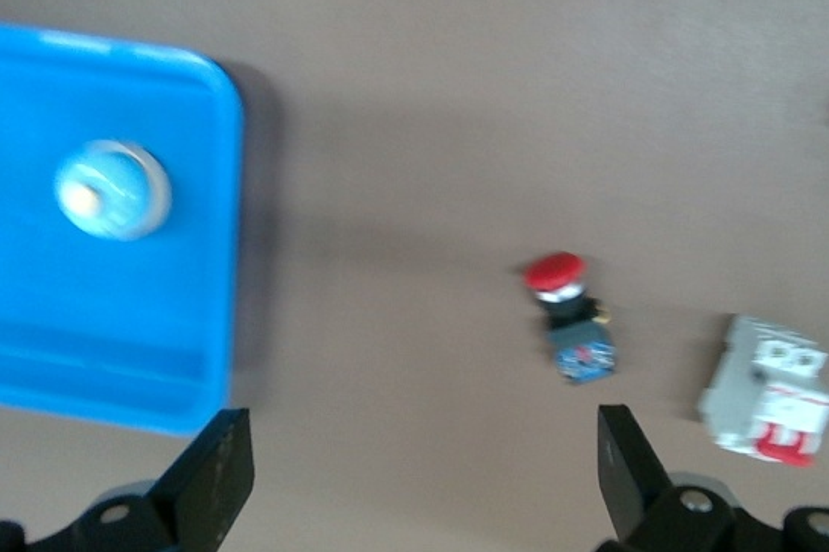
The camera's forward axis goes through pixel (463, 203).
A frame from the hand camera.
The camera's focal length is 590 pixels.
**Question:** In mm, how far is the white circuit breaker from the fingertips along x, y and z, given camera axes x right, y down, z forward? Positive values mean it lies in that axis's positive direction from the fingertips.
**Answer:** (181, 55, 165)

